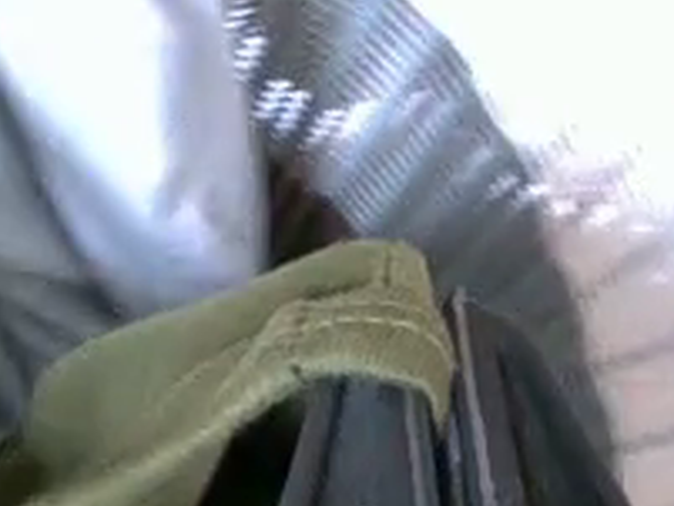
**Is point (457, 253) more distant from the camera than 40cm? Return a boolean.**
True

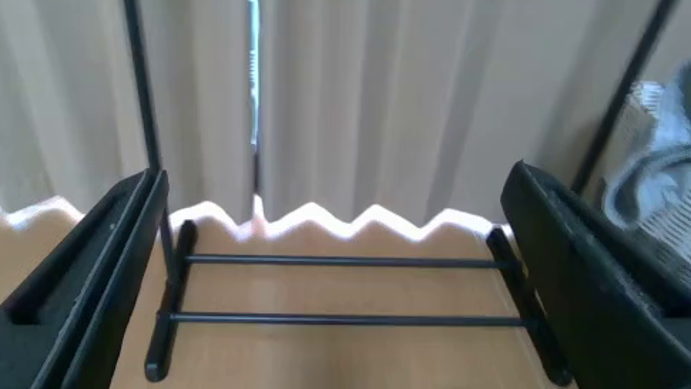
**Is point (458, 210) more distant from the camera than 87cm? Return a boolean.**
True

